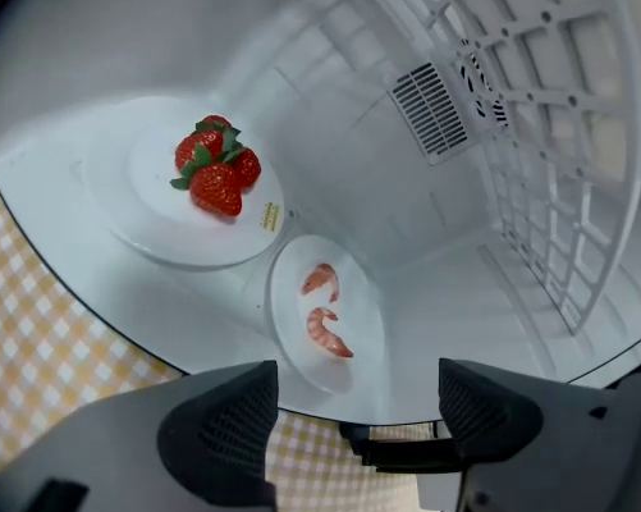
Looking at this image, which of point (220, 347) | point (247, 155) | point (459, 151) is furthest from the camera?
point (459, 151)

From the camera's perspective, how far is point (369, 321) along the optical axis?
8.15 inches

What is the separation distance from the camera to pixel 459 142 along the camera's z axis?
0.153 metres

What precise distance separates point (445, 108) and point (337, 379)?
0.271 m

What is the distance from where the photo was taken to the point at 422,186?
191 millimetres

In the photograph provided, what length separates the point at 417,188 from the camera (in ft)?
0.638

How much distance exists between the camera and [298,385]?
12.5cm

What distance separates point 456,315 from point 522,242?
0.408 ft

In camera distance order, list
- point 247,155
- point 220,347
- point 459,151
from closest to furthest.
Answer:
point 220,347 < point 247,155 < point 459,151

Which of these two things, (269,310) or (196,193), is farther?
(269,310)

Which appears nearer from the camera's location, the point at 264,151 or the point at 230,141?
the point at 230,141

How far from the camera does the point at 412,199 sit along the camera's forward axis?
0.665ft

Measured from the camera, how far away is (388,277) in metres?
0.271

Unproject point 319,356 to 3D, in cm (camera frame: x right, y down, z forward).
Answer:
(-0.3, 7.7, 14.0)

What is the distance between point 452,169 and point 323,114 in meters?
0.148

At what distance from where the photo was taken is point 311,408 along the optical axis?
0.126 metres

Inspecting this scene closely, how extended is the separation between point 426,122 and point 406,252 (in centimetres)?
16.3

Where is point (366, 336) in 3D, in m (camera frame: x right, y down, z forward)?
(0.047, 0.086, 0.192)

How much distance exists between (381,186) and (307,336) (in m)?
0.171

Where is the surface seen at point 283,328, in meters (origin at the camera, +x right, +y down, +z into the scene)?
(-0.027, 0.049, 0.130)

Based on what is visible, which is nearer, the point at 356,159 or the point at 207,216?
the point at 207,216

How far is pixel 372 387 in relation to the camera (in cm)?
16.9

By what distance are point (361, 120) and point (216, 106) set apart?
13.9cm
